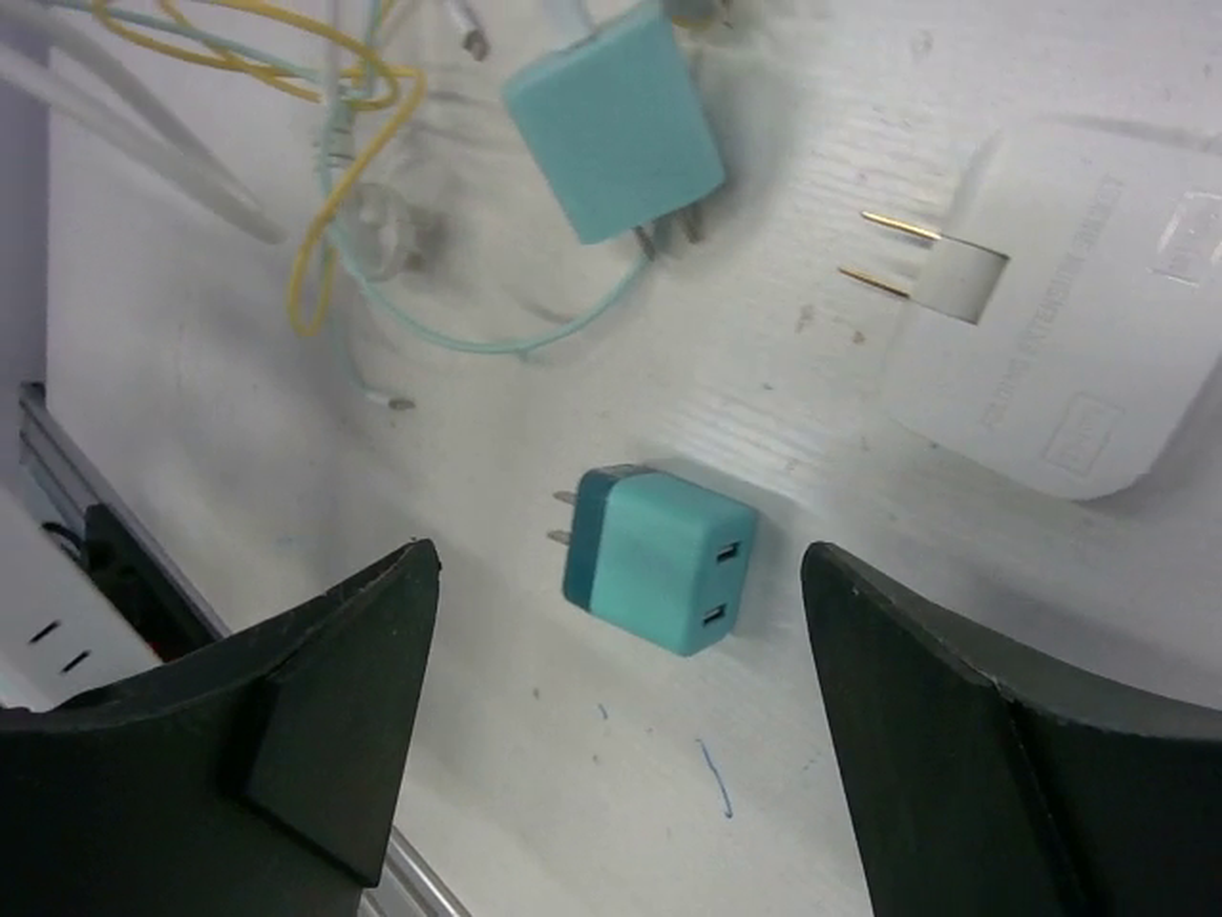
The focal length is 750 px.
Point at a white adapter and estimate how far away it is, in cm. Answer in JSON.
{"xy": [1070, 325], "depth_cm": 14.0}
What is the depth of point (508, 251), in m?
0.255
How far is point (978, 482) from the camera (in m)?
0.166
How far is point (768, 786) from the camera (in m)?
0.208
